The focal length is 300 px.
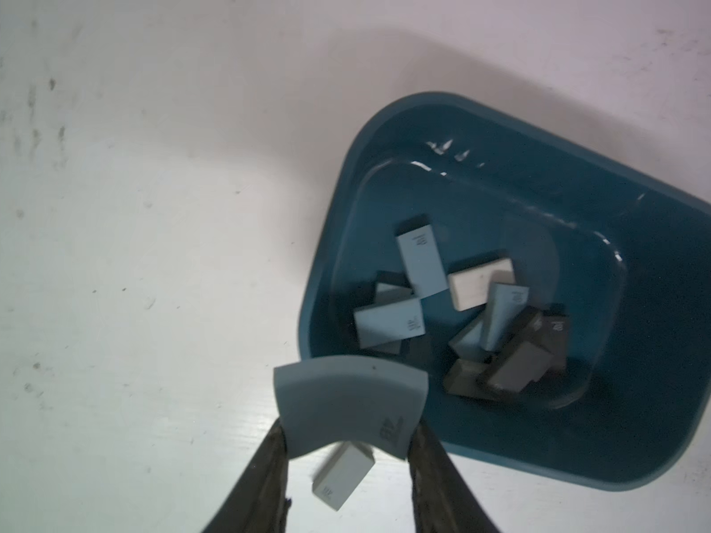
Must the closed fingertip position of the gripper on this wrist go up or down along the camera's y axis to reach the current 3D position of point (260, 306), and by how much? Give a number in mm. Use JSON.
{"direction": "up", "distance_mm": 23}

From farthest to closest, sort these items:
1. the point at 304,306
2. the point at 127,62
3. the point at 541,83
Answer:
the point at 541,83 → the point at 127,62 → the point at 304,306

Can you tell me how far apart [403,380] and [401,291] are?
0.401 feet

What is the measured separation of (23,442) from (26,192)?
15.5 centimetres

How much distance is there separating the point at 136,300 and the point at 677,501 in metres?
0.466

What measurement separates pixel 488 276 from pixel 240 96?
0.201 meters

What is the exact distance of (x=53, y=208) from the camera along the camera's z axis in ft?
0.611

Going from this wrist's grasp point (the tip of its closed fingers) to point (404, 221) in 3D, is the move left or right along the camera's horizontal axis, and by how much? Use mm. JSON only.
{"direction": "right", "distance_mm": 35}

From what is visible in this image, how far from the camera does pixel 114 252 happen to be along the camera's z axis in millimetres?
193

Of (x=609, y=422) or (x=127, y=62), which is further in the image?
(x=609, y=422)

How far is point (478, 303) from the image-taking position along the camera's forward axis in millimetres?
213

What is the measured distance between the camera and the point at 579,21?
0.705 ft

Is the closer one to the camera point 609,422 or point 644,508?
point 609,422

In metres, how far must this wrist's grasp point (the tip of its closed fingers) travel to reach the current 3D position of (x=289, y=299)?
0.125

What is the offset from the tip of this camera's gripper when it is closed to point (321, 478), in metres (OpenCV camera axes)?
(-0.024, 0.096, 0.125)

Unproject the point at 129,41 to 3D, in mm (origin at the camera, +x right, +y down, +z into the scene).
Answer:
(-141, -131, 182)

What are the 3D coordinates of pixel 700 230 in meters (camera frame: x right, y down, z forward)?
(0.197, -0.019, 0.172)

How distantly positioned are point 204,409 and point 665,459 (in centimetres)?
29.7

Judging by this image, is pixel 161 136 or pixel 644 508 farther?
pixel 644 508

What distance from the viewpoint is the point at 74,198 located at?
0.187 meters

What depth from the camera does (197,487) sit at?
215mm

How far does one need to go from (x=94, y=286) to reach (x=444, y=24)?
286mm

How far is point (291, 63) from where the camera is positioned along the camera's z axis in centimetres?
19.4

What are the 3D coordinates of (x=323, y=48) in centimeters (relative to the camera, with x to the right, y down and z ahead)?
(-2.1, -13.5, 19.6)

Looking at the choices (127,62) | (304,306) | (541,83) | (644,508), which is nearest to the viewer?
(304,306)

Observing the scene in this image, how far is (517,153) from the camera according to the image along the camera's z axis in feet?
0.550

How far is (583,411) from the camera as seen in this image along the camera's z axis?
0.766 ft
